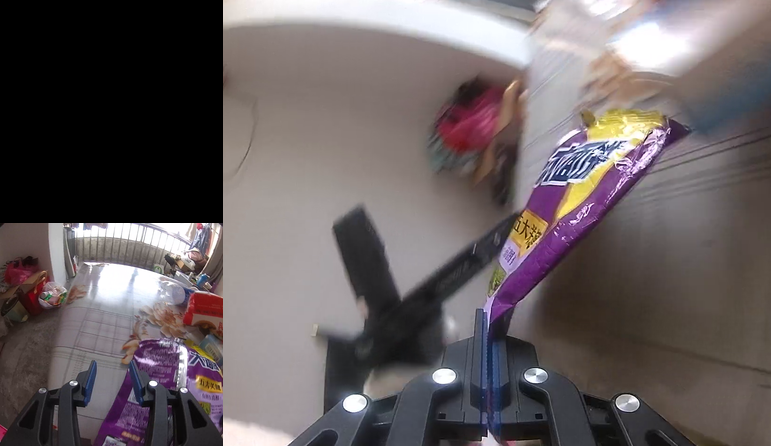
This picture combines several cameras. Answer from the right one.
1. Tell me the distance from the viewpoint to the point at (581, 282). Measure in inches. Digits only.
9.3
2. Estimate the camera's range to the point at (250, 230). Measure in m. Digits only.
1.094
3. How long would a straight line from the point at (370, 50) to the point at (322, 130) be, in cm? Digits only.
52.3
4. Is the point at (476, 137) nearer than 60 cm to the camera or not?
Nope
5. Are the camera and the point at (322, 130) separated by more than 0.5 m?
Yep
